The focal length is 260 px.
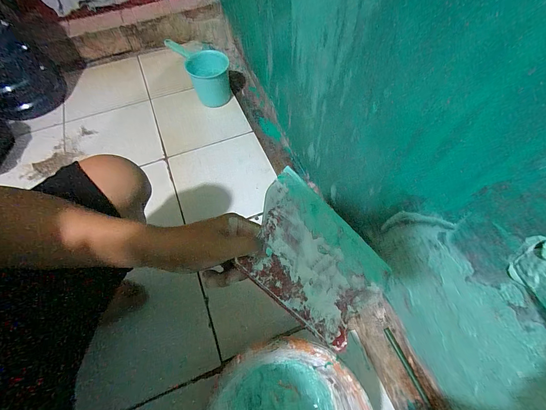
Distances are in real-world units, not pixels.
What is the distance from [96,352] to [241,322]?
31.2 cm

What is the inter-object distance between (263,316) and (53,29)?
1.508 m

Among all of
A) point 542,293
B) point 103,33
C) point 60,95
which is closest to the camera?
point 542,293

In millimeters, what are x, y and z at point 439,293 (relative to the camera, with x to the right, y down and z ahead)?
(256, 136, 395)

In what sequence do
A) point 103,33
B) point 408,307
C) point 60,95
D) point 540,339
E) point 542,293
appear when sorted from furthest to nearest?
point 103,33 → point 60,95 → point 408,307 → point 540,339 → point 542,293

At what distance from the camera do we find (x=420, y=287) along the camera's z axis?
434 millimetres

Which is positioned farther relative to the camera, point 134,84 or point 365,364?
point 134,84

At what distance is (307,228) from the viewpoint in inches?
12.79

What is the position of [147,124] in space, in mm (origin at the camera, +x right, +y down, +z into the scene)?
(-459, -295, 938)

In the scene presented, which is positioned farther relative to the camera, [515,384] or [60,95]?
[60,95]

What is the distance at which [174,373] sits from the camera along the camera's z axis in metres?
0.558

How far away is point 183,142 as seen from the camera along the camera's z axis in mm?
946

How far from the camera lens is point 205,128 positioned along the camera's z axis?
0.964 metres

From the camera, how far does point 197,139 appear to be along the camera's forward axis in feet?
3.127

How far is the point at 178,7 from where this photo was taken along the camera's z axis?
3.640ft

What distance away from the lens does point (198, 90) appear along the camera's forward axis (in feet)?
3.213

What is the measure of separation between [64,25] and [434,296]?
1.686 metres

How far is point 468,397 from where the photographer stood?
421mm

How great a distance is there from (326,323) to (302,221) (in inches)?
4.93

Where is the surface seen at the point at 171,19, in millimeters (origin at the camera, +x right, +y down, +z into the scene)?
(-436, -795, 1099)

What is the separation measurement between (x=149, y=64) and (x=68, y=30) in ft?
1.458

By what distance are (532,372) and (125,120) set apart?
117.6 cm

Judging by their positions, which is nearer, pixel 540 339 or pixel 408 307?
pixel 540 339
